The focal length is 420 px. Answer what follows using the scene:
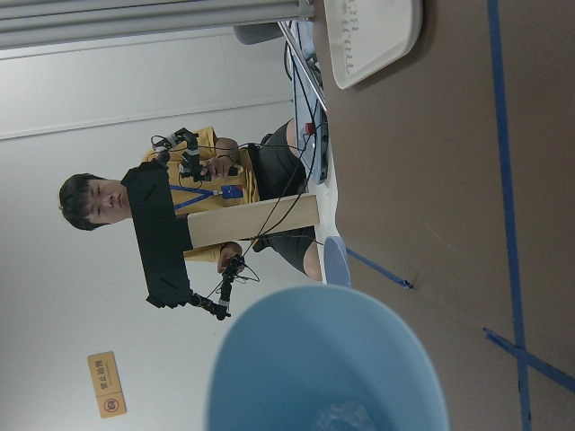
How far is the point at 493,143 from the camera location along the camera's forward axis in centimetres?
28.8

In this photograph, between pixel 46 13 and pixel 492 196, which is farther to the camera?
pixel 46 13

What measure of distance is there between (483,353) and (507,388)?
1.24 inches

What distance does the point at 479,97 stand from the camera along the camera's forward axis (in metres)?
0.294

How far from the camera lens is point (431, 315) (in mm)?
429

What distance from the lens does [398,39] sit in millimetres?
385

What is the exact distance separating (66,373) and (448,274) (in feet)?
8.592

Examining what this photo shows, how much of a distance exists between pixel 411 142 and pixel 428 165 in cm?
3.3

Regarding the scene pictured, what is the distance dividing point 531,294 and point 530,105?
0.123 m

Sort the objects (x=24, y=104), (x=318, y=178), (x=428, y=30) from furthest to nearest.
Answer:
(x=24, y=104) > (x=318, y=178) > (x=428, y=30)

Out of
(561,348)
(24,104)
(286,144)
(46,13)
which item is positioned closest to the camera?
(561,348)

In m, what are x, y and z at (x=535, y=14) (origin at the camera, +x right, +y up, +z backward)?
(0.139, 0.114, -0.234)

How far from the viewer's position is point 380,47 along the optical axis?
0.427 m

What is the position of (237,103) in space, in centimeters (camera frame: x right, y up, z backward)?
(-29.8, 67.7, -247.7)

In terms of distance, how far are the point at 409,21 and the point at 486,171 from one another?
0.461 ft

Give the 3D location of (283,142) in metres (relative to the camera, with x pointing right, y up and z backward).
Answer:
(-0.016, 0.258, -1.427)

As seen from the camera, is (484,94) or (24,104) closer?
(484,94)

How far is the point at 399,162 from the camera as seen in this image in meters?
0.438

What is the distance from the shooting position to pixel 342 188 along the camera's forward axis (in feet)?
2.108

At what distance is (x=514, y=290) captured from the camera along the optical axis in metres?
0.295

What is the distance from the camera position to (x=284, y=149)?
1436mm

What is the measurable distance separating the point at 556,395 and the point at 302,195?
1.055 m

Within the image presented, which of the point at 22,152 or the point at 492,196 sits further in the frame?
the point at 22,152
